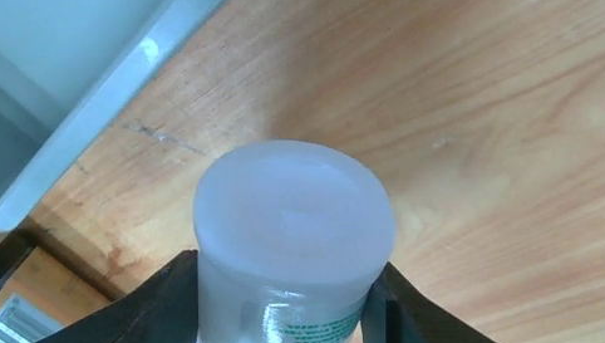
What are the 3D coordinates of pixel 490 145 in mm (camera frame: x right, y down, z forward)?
(51, -7, 147)

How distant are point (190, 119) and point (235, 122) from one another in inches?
0.58

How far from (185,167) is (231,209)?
6.4 centimetres

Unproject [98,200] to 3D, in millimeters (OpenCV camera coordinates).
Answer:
(-74, 11, 196)

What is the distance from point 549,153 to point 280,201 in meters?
0.076

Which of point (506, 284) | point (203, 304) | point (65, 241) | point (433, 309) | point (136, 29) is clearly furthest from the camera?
point (65, 241)

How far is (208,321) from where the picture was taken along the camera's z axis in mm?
128

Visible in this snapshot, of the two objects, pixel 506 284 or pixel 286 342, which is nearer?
pixel 286 342

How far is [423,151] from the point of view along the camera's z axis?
0.154 metres

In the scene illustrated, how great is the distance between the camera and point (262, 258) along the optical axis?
0.112 metres

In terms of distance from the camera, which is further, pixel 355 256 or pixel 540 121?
pixel 540 121

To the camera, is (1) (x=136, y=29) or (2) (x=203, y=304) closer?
(2) (x=203, y=304)

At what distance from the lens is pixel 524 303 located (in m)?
0.177

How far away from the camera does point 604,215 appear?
0.497ft

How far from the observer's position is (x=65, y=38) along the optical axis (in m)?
0.159

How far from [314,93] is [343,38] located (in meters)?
0.018

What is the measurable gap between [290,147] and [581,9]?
0.074m

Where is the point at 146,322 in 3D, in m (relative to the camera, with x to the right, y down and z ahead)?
(-0.027, 0.026, 0.093)

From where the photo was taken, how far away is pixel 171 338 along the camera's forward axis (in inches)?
4.25

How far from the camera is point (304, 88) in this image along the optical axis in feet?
0.495

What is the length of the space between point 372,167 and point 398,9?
4.7cm

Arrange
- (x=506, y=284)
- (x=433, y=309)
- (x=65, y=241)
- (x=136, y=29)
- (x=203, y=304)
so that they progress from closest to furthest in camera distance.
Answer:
1. (x=433, y=309)
2. (x=203, y=304)
3. (x=136, y=29)
4. (x=506, y=284)
5. (x=65, y=241)

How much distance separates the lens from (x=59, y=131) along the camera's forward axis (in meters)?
0.134
